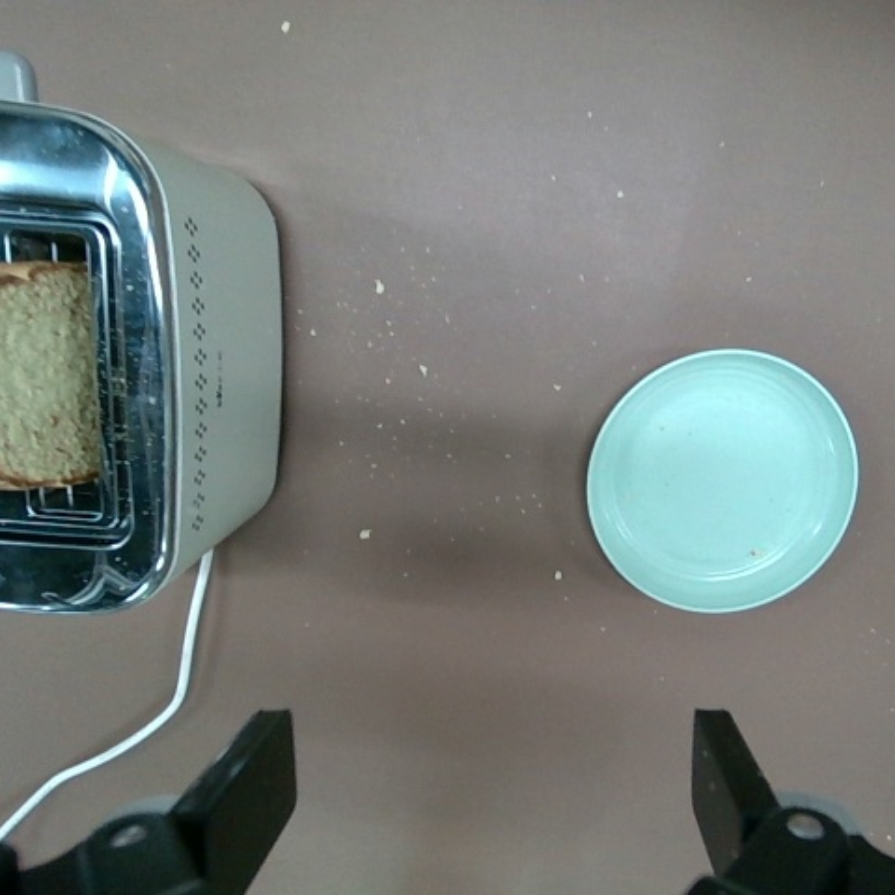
### If the photo were flipped vertically, which side would the toaster be on, right or left?
left

### Scanning the photo from its right edge to its left, does the centre come after or before the toaster?
before

